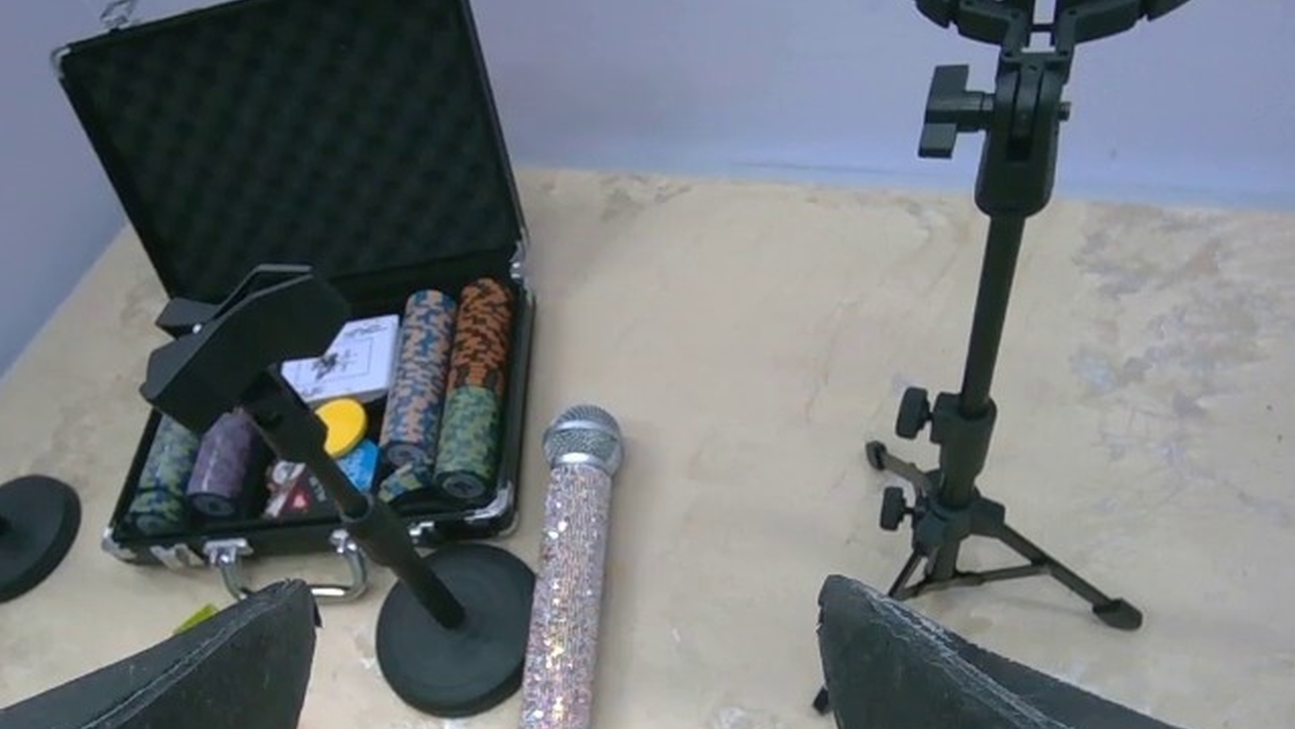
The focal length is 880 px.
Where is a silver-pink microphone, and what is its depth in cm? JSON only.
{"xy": [585, 439], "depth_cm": 54.2}
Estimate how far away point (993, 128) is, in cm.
24.2
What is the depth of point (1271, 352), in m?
0.503
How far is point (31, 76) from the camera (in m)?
0.825
